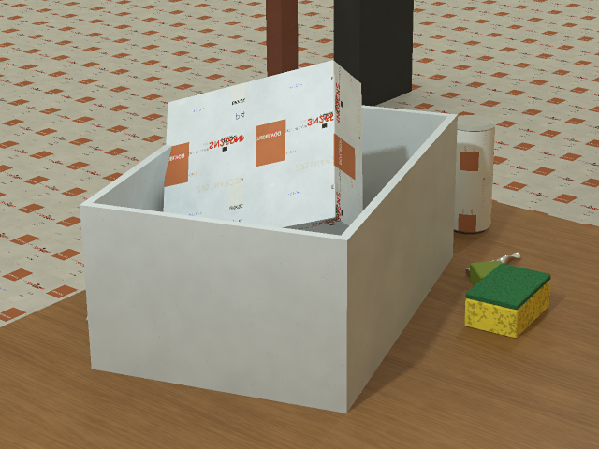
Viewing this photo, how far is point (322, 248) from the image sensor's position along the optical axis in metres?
1.226

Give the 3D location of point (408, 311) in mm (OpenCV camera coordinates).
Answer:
(112, 90, 1447)

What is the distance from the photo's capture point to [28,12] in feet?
19.854

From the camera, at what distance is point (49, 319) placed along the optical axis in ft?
4.809

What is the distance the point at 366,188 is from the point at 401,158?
5.7cm

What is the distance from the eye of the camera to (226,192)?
4.591 feet

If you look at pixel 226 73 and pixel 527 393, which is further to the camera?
pixel 226 73

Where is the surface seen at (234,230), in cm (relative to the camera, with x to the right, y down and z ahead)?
(-5.8, 0.5, 125.1)

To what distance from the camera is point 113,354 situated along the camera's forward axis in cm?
134.7

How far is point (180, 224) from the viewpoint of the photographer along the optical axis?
1.268 m

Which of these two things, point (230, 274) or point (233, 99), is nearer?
point (230, 274)

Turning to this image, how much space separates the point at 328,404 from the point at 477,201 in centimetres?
45.5

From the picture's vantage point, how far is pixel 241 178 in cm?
139.6

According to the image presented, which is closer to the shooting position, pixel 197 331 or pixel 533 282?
pixel 197 331

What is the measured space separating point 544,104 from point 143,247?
3.617 m

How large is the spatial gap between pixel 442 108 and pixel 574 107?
1.451ft

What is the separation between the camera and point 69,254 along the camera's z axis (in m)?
3.585
